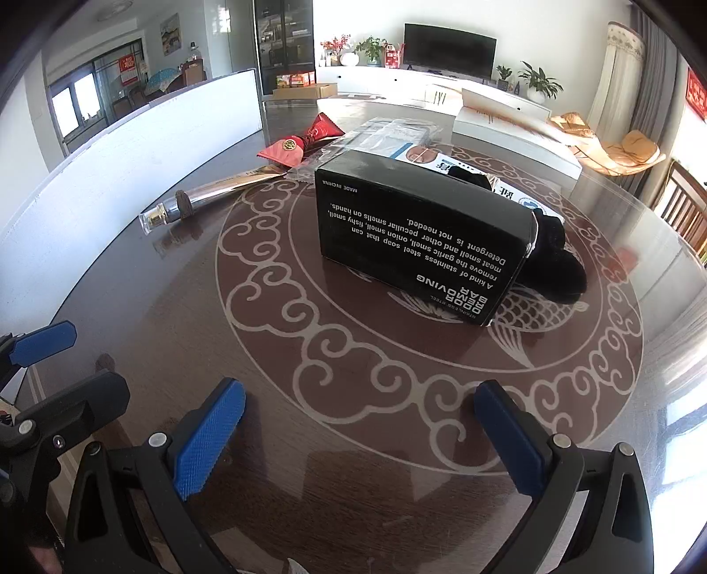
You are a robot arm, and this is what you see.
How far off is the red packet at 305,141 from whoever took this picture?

242 mm

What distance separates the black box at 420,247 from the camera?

120 mm

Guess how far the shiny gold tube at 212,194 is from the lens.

196 mm

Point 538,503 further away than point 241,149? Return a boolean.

False

